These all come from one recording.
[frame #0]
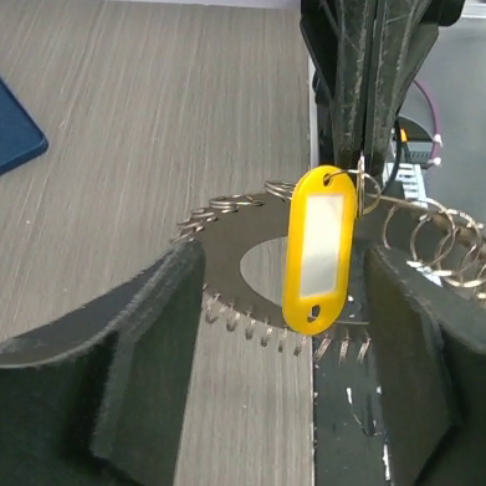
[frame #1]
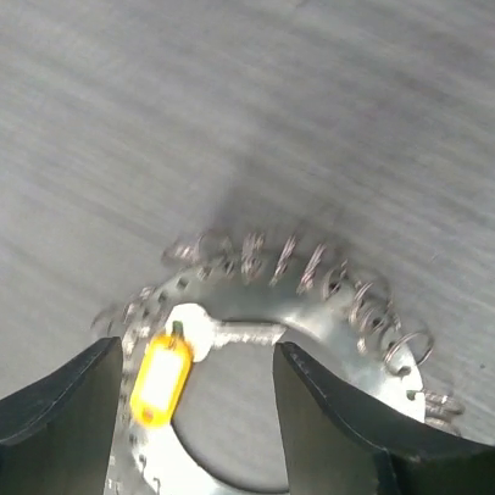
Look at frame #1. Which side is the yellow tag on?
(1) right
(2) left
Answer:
(2) left
